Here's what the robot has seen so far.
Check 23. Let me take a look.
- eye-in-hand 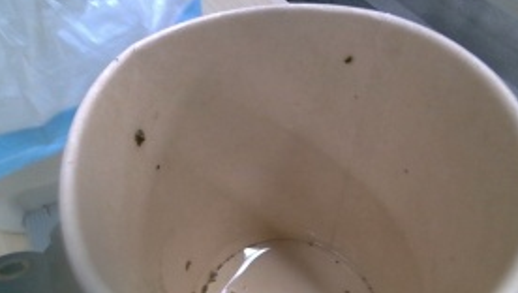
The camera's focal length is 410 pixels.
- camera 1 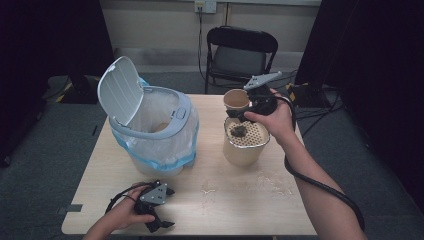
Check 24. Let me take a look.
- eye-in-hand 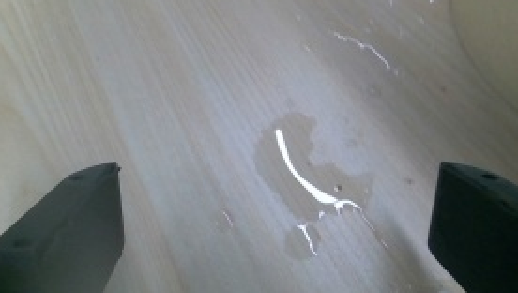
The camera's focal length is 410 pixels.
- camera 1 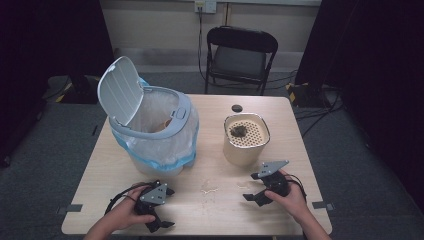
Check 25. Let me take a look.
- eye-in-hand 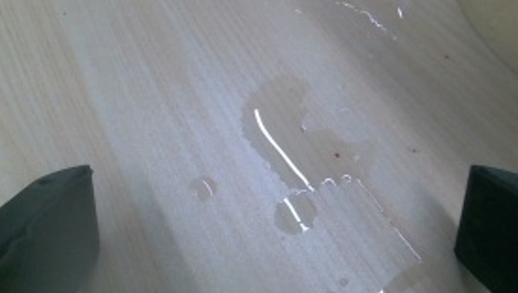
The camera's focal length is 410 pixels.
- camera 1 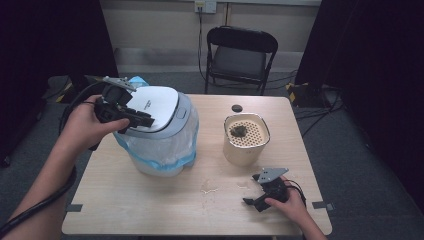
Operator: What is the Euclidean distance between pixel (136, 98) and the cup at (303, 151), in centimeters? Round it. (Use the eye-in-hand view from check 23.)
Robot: 7
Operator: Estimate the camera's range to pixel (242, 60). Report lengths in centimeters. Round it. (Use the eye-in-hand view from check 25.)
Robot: 13
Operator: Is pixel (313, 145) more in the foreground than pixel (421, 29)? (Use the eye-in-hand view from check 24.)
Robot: Yes
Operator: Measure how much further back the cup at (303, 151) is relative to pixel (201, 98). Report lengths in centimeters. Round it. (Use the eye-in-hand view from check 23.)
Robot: 3
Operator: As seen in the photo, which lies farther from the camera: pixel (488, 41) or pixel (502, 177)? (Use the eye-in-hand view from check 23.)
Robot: pixel (488, 41)
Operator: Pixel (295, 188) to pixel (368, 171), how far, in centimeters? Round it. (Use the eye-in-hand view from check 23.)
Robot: 4
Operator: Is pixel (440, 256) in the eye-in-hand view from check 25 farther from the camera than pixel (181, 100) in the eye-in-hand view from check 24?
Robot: No
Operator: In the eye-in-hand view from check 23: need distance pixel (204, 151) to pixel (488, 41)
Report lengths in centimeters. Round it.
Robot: 192
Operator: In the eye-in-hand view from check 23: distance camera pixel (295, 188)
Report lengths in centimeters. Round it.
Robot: 16
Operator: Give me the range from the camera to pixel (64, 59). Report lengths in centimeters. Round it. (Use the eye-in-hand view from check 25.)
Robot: 13
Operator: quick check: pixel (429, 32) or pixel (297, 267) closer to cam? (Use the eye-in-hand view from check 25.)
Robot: pixel (297, 267)
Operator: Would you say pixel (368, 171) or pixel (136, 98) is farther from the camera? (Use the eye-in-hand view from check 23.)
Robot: pixel (368, 171)
